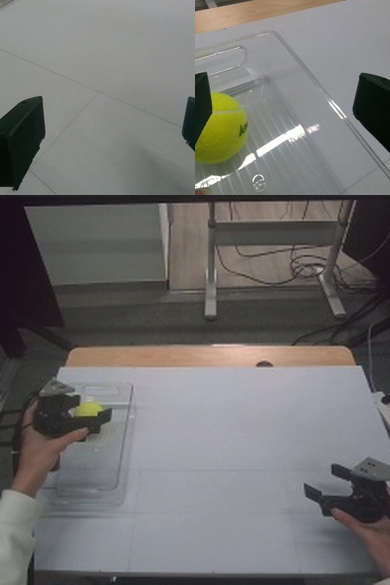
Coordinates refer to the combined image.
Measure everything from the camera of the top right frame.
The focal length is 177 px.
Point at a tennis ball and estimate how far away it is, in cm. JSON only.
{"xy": [223, 131], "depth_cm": 14.5}
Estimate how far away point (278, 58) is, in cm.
27.8
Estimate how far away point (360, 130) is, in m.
0.225
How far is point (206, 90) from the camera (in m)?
0.093
